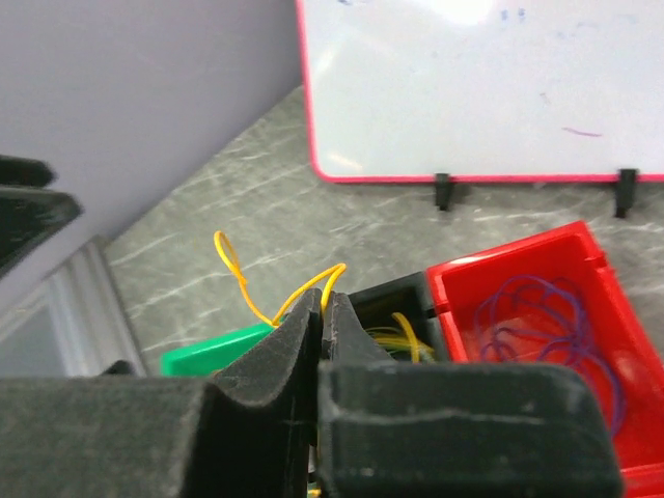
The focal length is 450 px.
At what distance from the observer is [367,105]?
0.449m

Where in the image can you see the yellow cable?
(334, 271)

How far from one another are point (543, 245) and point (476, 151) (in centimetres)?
12.5

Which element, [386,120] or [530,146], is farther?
[386,120]

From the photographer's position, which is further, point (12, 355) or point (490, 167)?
point (12, 355)

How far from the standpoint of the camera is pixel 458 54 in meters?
0.394

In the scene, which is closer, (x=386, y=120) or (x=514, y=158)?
(x=514, y=158)

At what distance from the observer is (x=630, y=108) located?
34.3 centimetres

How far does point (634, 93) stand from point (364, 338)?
0.358 m

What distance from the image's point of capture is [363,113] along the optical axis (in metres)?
0.453

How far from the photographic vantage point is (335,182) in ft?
1.617

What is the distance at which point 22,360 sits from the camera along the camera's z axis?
0.576 m

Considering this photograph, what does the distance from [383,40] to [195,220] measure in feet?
1.010

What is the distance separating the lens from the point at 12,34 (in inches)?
16.58

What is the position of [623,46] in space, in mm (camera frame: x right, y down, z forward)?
(223, -156, 335)

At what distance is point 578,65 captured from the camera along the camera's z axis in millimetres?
352

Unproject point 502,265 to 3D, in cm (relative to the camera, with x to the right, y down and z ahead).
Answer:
(12.9, 1.2, 33.5)

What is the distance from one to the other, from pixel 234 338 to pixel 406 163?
0.232 metres
